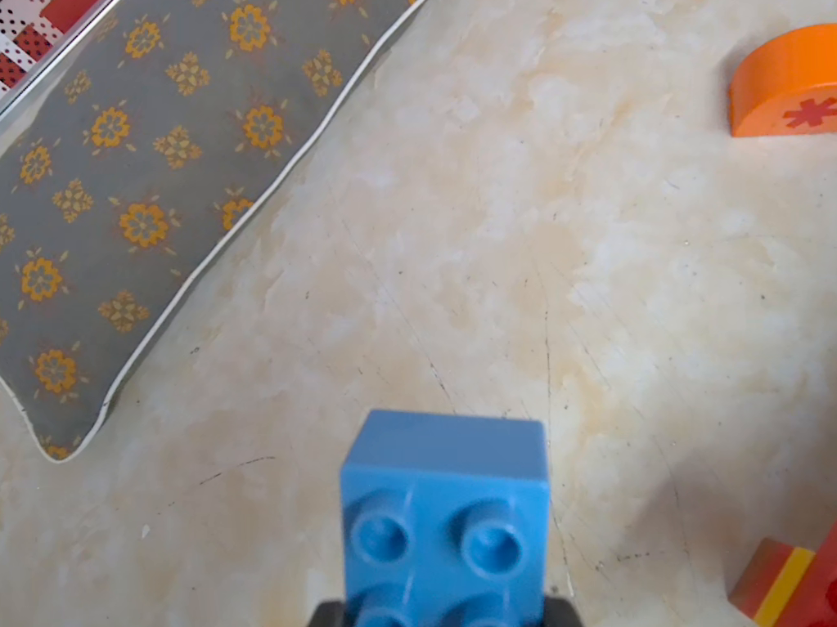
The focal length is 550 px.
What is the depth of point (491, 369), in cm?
29.2
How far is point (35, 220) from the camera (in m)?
0.310
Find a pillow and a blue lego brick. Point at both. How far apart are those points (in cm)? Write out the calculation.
Pillow: at (204, 84), depth ≈ 31.6 cm
Blue lego brick: at (444, 485), depth ≈ 7.9 cm
Offset in the image plane ≈ 20.1 cm
Depth offset = 31.6 - 7.9 = 23.7 cm
Straight-line distance = √(offset in the image plane² + depth offset²) = √(20.1² + 23.7²) = 31.1 cm
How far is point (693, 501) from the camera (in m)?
0.256
